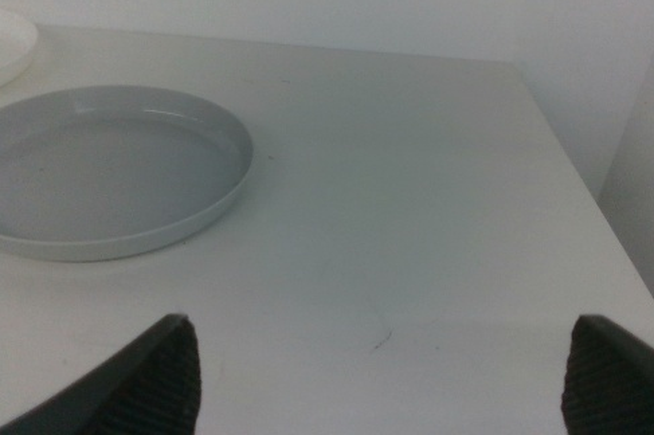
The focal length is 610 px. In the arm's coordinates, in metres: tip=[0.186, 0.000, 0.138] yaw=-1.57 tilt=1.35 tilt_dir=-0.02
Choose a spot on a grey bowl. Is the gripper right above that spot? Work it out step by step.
Grey bowl: at (96, 171)
Spot straight below the gripper: below the image
Offset right in the image ≈ -0.168 m
Offset up in the image ≈ 0.259 m
Image right, in the arm's axes = (cos(yaw), sin(yaw)) = (cos(-1.57), sin(-1.57)) = (0.001, -1.000)
Image up, in the arm's axes = (-sin(yaw), cos(yaw)) = (1.000, 0.001)
Move = offset right * image right + offset up * image up = -0.168 * (0.001, -1.000) + 0.259 * (1.000, 0.001) = (0.259, 0.168) m
Goal = tip + move = (0.186, 0.000) + (0.259, 0.168) = (0.445, 0.168) m
Distance to move = sqrt(0.259^2 + 0.168^2) = 0.309 m
Lined up (within 0.02 m)? 0.309 >= 0.02, so no
